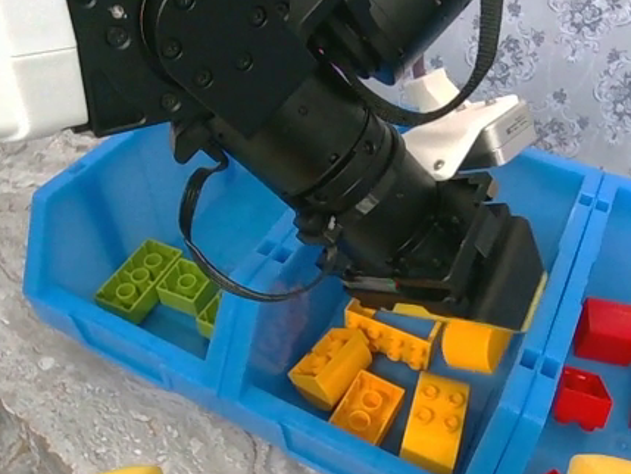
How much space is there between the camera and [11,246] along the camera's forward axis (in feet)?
1.583

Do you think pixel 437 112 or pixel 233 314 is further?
pixel 233 314

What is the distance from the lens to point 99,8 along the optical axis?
15.1 centimetres

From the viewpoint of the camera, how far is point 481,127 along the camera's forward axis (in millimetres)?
279

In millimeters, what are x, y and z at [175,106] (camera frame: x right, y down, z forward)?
(-42, -39, 179)

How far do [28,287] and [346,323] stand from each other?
203 mm

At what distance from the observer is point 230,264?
18.25 inches

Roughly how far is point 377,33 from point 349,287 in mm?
127

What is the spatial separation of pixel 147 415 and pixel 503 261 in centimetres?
25.1

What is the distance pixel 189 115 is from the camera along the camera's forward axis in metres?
0.184

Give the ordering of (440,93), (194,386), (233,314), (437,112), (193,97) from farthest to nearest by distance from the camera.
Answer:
1. (194,386)
2. (233,314)
3. (440,93)
4. (437,112)
5. (193,97)

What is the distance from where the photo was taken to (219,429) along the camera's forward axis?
0.368 metres

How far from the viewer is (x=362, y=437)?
33.7cm

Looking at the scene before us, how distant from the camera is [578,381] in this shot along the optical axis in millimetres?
363

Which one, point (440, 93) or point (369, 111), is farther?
point (440, 93)

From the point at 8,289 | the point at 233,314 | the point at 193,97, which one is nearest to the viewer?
the point at 193,97

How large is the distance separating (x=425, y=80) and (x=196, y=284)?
0.739ft

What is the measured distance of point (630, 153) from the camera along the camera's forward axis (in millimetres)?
500

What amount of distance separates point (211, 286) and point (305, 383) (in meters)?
0.104

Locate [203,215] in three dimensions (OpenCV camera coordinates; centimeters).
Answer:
(-9.4, -1.7, 49.6)

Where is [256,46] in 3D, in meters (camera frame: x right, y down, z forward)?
(-0.017, -0.056, 0.175)

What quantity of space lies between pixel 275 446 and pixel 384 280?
0.156 metres

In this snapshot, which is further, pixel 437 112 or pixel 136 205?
pixel 136 205
